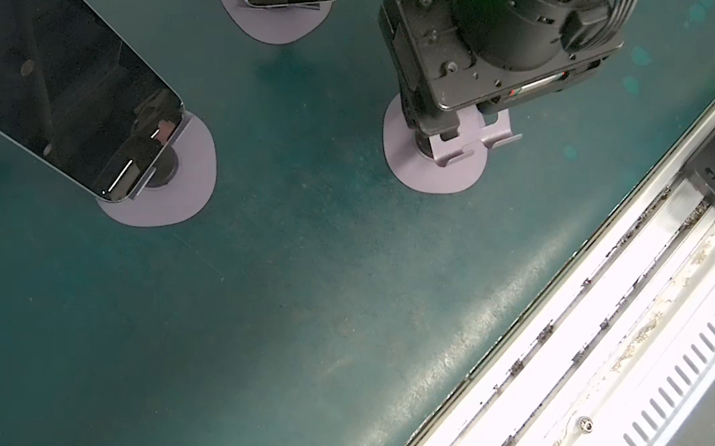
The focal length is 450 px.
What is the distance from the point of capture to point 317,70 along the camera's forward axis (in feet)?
1.166

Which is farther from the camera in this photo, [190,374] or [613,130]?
[613,130]

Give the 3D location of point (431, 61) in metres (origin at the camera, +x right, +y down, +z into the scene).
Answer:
(0.034, -0.067, 0.203)

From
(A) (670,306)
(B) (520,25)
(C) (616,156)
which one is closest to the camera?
(B) (520,25)

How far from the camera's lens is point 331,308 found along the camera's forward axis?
0.316 meters

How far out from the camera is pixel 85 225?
0.317 metres

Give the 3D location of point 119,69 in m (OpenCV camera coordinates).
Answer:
(-0.123, -0.074, 0.248)

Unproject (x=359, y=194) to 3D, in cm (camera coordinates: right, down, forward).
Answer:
(0.3, -1.9, 33.6)

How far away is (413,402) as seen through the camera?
1.002 feet

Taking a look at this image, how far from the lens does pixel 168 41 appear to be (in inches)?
13.81

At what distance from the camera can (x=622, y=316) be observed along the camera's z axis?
0.329 m

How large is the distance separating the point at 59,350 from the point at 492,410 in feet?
0.954

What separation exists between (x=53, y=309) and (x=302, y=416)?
0.571ft

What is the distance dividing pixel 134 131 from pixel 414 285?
0.645 ft

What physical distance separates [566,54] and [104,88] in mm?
228

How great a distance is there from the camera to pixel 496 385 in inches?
12.29

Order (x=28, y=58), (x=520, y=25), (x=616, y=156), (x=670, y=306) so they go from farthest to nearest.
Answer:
(x=616, y=156)
(x=670, y=306)
(x=28, y=58)
(x=520, y=25)

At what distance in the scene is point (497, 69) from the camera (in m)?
0.203

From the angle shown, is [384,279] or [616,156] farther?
[616,156]

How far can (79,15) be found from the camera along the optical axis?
0.756ft

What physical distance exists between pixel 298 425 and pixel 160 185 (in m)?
0.181

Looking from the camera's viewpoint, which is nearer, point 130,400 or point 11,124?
point 11,124

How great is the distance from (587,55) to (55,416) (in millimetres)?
359
